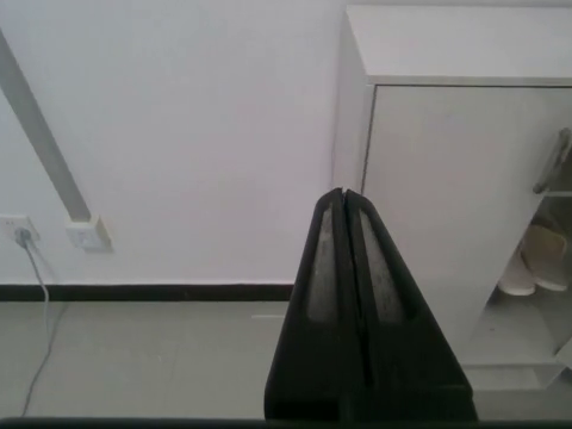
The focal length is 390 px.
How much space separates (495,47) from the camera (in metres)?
0.506

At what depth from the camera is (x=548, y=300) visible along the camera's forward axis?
0.975m

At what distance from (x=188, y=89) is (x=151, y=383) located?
794 mm

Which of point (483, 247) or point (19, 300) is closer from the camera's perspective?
point (483, 247)

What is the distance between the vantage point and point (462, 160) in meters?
0.521

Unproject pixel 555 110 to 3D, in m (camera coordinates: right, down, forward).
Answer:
(0.342, -0.133, 0.472)

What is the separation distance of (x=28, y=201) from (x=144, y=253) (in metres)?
0.309

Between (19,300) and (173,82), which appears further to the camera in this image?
(19,300)

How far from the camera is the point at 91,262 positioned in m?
1.175

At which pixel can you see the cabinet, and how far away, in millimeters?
(480, 48), 503 millimeters

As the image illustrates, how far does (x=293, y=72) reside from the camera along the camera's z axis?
77.8 cm

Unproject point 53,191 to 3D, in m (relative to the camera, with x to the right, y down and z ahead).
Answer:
(-0.571, -0.057, 0.995)

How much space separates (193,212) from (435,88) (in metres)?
0.729

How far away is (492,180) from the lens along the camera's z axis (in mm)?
545

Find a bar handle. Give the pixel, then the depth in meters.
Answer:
[552,161], 0.517 meters

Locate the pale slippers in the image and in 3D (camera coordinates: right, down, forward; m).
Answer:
[534,262], at (0.554, 0.108, 0.830)

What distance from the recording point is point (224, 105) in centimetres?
83.2

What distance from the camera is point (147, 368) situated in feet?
3.695

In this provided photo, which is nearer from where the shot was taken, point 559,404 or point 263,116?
point 263,116

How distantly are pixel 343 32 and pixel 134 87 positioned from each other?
1.420 feet
